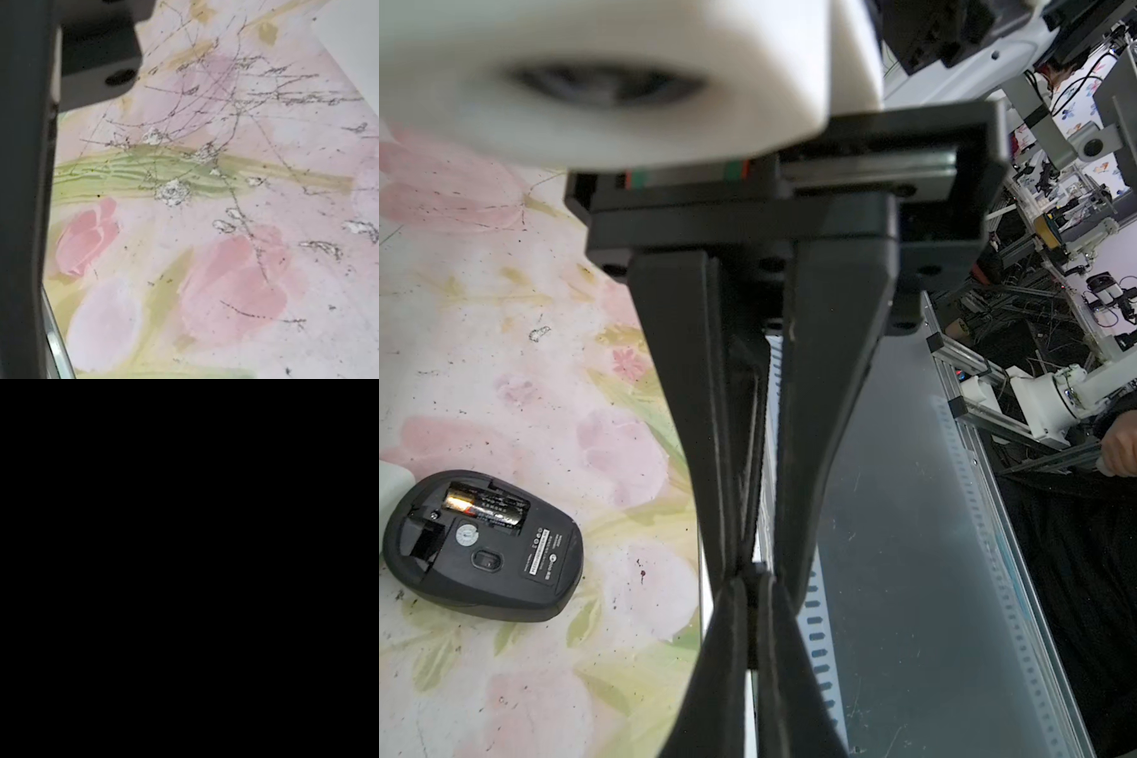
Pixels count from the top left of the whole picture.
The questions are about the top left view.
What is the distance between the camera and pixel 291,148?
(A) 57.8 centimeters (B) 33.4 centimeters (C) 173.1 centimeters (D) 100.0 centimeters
(B)
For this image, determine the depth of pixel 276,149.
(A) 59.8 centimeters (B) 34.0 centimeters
(B)
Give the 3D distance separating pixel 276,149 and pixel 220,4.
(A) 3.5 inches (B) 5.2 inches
(B)
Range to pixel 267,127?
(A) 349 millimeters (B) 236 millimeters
(A)
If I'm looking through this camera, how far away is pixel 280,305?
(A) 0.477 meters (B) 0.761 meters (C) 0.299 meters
(C)
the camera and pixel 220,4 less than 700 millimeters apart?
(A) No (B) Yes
(B)
